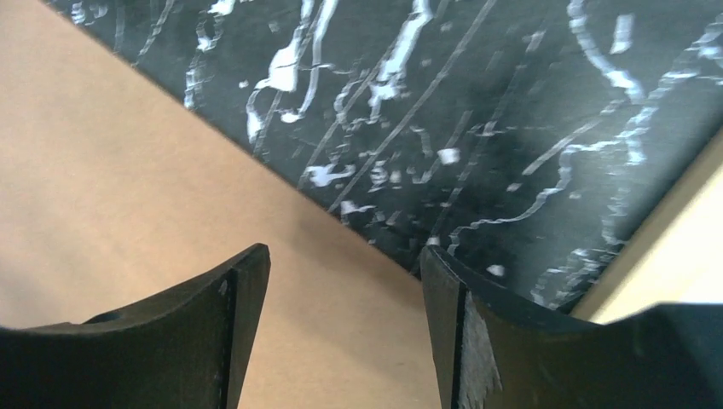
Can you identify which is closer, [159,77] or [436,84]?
[436,84]

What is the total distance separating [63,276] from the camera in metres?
0.259

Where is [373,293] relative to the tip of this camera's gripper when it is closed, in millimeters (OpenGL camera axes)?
(13, -21, -18)

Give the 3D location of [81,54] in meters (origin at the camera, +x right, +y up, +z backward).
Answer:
(-0.155, 0.085, -0.201)

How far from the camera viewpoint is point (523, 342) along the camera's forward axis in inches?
2.27

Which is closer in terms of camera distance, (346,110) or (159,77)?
(346,110)

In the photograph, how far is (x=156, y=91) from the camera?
18.7 centimetres

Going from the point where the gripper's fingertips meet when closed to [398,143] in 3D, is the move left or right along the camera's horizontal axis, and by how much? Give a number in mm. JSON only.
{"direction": "right", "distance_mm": 22}

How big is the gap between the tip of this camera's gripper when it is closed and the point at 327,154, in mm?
43

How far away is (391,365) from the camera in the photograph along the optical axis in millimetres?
172

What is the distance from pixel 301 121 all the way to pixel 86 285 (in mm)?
206

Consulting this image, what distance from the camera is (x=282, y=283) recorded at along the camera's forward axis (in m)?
0.185

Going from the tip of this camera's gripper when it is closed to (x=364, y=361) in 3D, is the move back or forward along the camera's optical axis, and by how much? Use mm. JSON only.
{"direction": "forward", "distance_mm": 28}

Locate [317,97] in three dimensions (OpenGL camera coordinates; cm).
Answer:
(-1.9, 4.7, -15.7)

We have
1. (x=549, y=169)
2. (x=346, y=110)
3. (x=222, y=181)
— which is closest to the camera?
(x=549, y=169)

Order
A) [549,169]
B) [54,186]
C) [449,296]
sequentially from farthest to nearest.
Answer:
[54,186] > [549,169] > [449,296]

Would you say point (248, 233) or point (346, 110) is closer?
point (346, 110)

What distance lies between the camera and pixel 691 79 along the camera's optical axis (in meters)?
0.110

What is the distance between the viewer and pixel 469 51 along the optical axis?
13.1 centimetres

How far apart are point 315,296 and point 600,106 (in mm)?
140

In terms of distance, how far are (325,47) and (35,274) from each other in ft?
0.932

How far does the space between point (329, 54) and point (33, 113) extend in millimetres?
208

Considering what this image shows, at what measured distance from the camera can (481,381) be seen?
7.8 cm

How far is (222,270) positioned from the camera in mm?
111

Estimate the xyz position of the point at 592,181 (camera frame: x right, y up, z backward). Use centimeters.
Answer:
(7.9, 0.9, -12.6)

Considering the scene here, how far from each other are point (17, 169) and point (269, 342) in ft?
0.709

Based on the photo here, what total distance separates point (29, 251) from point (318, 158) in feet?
0.832
